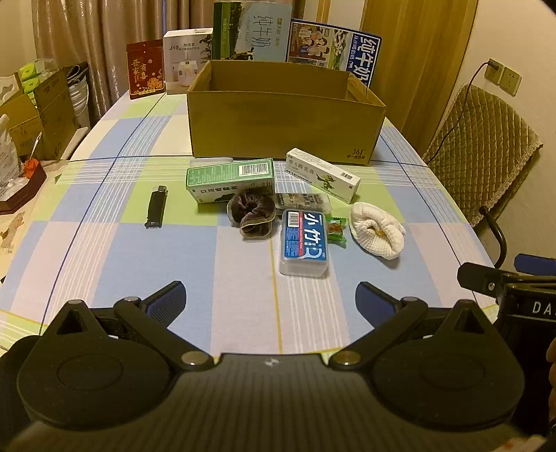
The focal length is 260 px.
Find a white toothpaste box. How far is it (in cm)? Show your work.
Location: (313, 170)
Edges: (286, 156), (356, 191)
Span in the image = √((356 - 286)² + (191 - 156)²) = 78 px
Real span ≈ 12.5 cm
Distance = focal length · real span / span in the image = 260 · 12.5 / 78 = 41.7 cm
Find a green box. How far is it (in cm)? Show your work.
Location: (215, 182)
Edges: (186, 187), (274, 176)
Span in the image = √((274 - 186)² + (187 - 176)²) = 89 px
Real span ≈ 11.1 cm
Distance = focal length · real span / span in the image = 260 · 11.1 / 89 = 32.4 cm
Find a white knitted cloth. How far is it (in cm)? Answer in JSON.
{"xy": [375, 229], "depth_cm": 31.4}
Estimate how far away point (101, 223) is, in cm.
32.0
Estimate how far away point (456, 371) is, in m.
0.04
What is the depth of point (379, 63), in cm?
72.4
